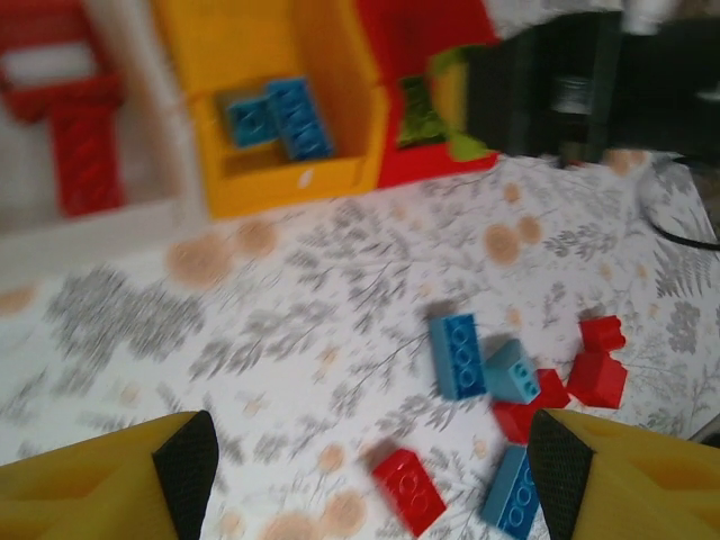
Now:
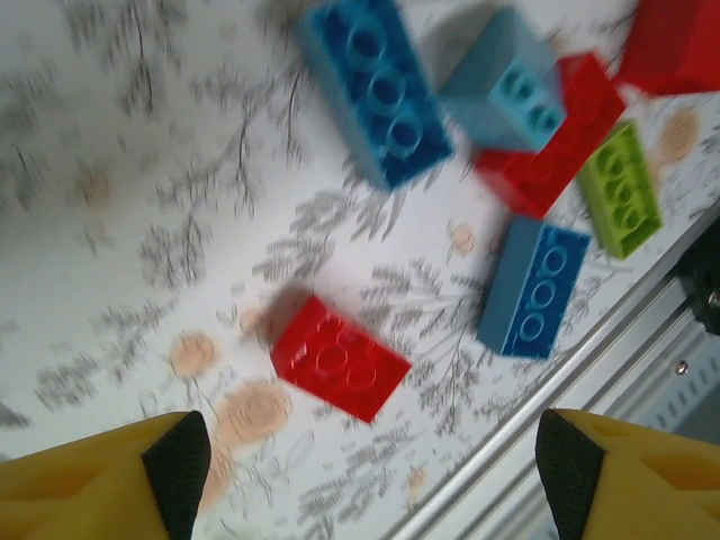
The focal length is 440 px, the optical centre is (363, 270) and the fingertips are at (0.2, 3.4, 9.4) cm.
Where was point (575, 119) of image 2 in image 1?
[545, 398]
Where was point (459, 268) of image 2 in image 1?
[475, 466]
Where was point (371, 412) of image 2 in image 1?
[419, 532]
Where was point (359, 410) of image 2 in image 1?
[413, 526]
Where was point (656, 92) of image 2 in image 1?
[587, 403]
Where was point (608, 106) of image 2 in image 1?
[561, 397]
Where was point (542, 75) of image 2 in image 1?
[531, 370]
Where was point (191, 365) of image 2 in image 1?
[328, 464]
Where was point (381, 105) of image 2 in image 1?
[460, 361]
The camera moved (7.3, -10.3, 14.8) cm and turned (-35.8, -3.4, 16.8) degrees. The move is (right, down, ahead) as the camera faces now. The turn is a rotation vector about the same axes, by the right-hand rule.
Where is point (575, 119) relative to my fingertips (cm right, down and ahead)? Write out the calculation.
Match in image 1: (545, 398)
Lens distortion: small
With the camera's turn undone = (545, 398) rotated by (35.8, 3.4, -16.8) degrees = (577, 47)
Disparity in y = 47 - 119 = -72 px
Pixels from centre = 47 - 270 = -223 px
Depth = (focal length * move down - pixels from centre * move ahead) / disparity = (440 * (-10.3) - (-223) * 14.8) / (-72) = (-4532 - (-3300.4)) / (-72) = -1231.6 / (-72) = 17.1 cm
Right of the camera = (x - centre x) * depth / focal length = (575 - 363) * 17.1 / 440 = 8.2 cm
Down from the camera = (y - centre y) * depth / focal length = (119 - 270) * 17.1 / 440 = -5.9 cm
Offset = (right, down, depth) - fingertips = (8.2, -5.9, 17.1) - (0.2, 3.4, 9.4) = (8.0, -9.3, 7.7) cm
Is that point where the fingertips would close? no
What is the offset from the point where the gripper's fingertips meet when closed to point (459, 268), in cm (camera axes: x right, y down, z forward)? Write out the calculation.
Match in image 1: (475, 466)
Lens distortion: small
With the camera's turn undone = (475, 466) rotated by (35.8, 3.4, -16.8) degrees = (508, 139)
Disparity in y = 139 - 268 = -129 px
Pixels from centre = 139 - 270 = -131 px
Depth = (focal length * move down - pixels from centre * move ahead) / disparity = (440 * (-10.3) - (-131) * 14.8) / (-129) = (-4532 - (-1938.8)) / (-129) = -2593.2 / (-129) = 20.1 cm
Right of the camera = (x - centre x) * depth / focal length = (459 - 363) * 20.1 / 440 = 4.4 cm
Down from the camera = (y - centre y) * depth / focal length = (268 - 270) * 20.1 / 440 = -0.1 cm
Offset = (right, down, depth) - fingertips = (4.4, -0.1, 20.1) - (0.2, 3.4, 9.4) = (4.2, -3.5, 10.7) cm
Is that point where the fingertips would close? no
